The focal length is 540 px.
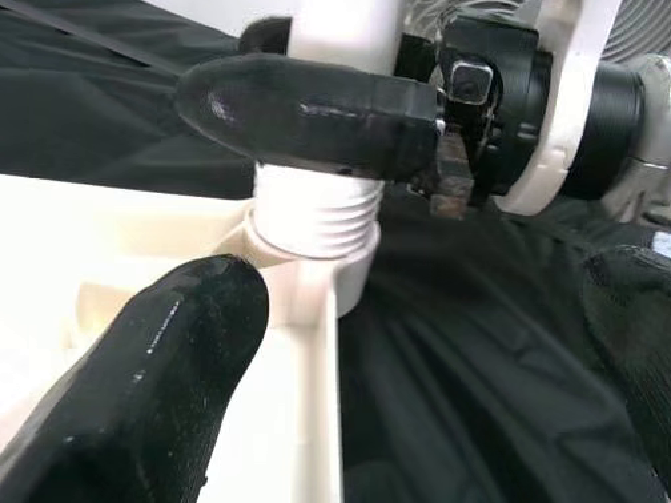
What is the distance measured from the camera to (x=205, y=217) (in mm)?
255

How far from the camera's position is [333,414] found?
194mm

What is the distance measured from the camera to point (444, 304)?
0.279 m

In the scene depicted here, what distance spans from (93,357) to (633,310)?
0.078 m

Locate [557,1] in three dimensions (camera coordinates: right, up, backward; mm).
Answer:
(60, 68, -138)

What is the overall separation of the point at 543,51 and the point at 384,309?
15.8cm

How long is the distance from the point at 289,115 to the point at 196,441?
0.263 feet

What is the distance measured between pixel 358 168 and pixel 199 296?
2.77 inches

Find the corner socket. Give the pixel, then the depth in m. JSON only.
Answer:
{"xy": [356, 278], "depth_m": 0.240}

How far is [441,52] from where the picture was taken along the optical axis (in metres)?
0.150

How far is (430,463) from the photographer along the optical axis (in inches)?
8.10

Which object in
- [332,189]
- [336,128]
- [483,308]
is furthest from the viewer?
[483,308]

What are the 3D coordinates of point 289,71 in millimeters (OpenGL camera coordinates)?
(-11, 43, -129)

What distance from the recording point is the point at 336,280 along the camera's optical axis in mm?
230

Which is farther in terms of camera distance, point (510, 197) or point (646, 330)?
point (510, 197)

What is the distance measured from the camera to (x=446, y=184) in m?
0.130

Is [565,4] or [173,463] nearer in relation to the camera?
[173,463]

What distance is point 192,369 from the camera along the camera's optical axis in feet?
0.236
